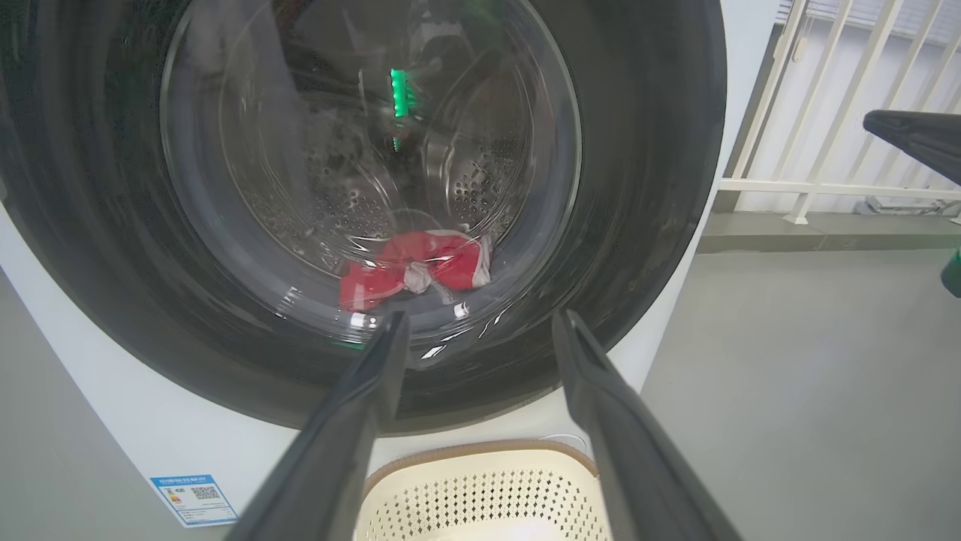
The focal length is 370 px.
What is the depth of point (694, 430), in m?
0.62
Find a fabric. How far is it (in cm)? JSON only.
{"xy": [425, 258], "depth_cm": 39.9}
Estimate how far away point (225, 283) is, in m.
0.29
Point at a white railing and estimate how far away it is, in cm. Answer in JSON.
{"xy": [819, 158], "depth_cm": 131.0}
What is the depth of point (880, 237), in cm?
130.6
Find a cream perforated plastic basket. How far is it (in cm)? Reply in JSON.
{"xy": [505, 491], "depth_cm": 46.1}
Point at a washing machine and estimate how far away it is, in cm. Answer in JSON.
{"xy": [258, 222], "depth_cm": 33.4}
